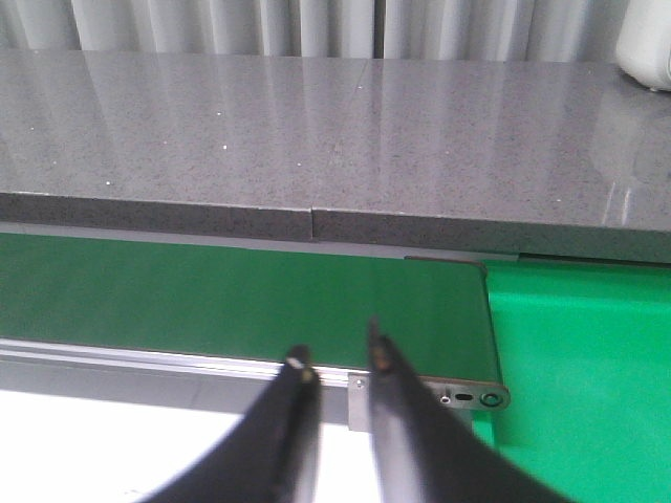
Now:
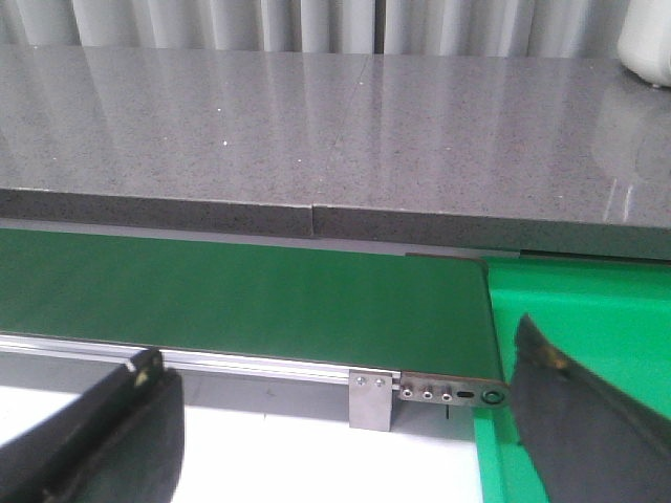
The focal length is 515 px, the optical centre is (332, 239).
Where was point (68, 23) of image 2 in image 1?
[68, 28]
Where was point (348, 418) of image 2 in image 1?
[347, 421]
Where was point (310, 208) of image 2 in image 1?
[310, 211]
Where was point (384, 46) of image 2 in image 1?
[383, 51]
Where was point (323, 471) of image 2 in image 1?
[322, 474]
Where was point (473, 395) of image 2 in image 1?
[471, 398]
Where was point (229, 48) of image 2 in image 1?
[228, 53]
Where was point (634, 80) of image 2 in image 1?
[632, 84]
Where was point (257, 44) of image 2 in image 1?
[257, 48]
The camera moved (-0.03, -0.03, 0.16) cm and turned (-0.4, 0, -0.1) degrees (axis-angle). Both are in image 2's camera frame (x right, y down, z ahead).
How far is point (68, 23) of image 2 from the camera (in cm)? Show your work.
Same point in image 1: (68, 28)
Lens distortion: small
With the camera's turn undone = (68, 28) rotated by (0.4, 0, 0.1) degrees = (68, 23)
Shift in x = 68 − 68 = 0 px, too small to triangulate
Depth ≈ 116.8 cm
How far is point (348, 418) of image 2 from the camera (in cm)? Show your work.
Same point in image 1: (347, 421)
Lens distortion: small
With the camera's turn undone = (347, 421) rotated by (0.4, 0, 0.1) degrees = (347, 417)
Shift in x = 347 − 348 = -1 px, too small to triangulate
Depth ≈ 44.0 cm
